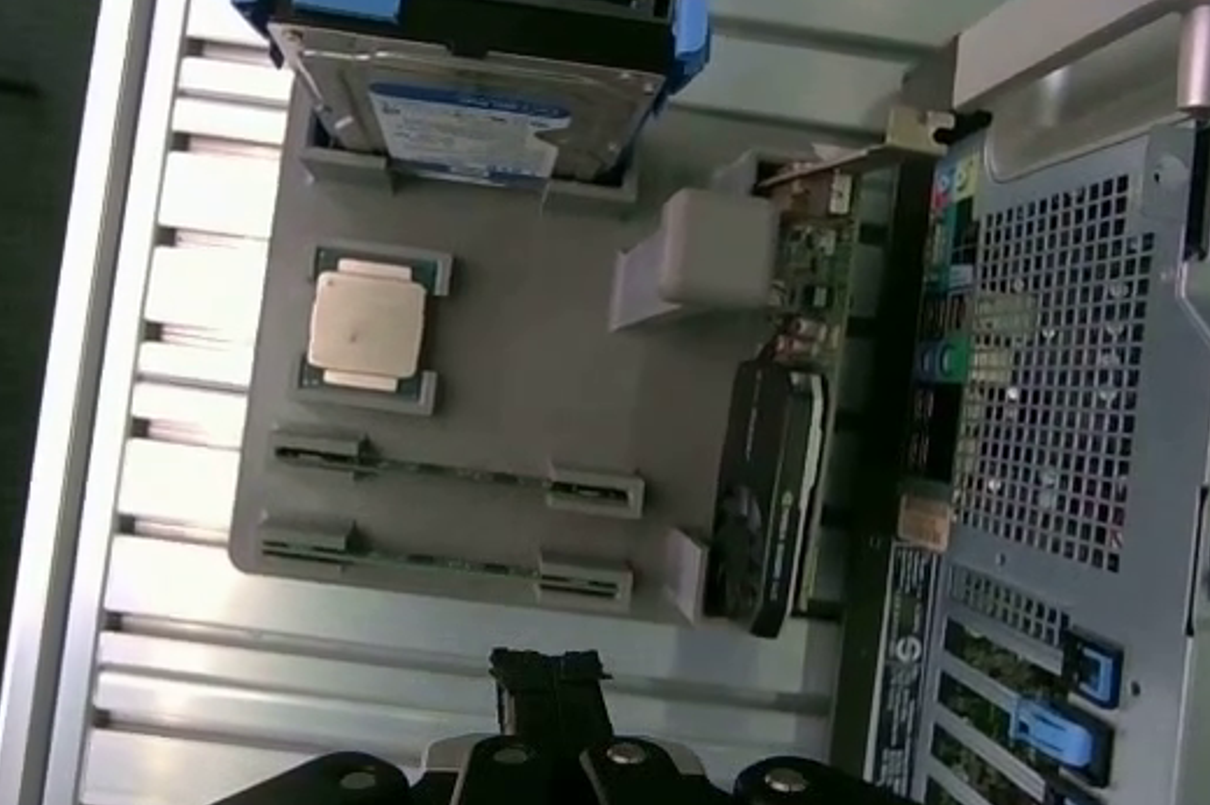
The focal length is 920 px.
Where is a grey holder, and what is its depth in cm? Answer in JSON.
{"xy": [529, 359], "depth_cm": 37.1}
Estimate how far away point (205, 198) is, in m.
0.379
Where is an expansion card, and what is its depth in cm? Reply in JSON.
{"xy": [773, 499], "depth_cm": 30.3}
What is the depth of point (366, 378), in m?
0.358
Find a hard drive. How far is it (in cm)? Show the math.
Location: (461, 101)
Edge pixels: (266, 35), (666, 99)
Apparent size = sqrt((666 - 266)^2 + (99 - 35)^2) = 405 px
Actual size ≈ 10.6 cm
Depth = focal length * actual size / apparent size = 920 * 10.6 / 405 = 24.1 cm
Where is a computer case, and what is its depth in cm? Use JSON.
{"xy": [1099, 359], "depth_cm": 25.8}
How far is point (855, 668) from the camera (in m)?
0.365
